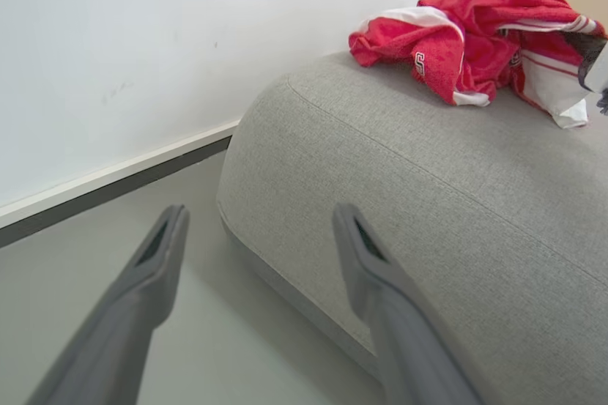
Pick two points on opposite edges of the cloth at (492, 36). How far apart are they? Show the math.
Real span ≈ 21.1 cm
Endpoints: (381, 13), (580, 55)
Span in pixels = √((580 - 381)² + (55 - 13)²) = 203 px
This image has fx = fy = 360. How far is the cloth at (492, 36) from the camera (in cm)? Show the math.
Depth = focal length × real span / span in pixels = 360 × 21.1 / 203 = 37.4 cm
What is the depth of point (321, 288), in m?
0.439
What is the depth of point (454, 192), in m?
0.332
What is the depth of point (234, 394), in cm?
45.9
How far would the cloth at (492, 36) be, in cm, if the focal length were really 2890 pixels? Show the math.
Depth = focal length × real span / span in pixels = 2890 × 21.1 / 203 = 300.4 cm
